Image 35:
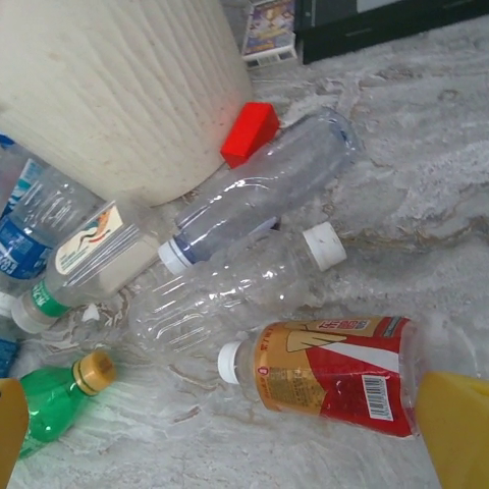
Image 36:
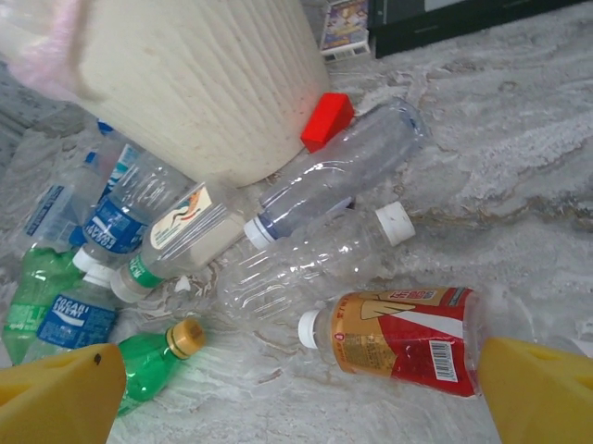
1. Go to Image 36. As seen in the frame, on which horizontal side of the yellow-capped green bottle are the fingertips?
Right
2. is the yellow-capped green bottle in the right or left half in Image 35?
Left
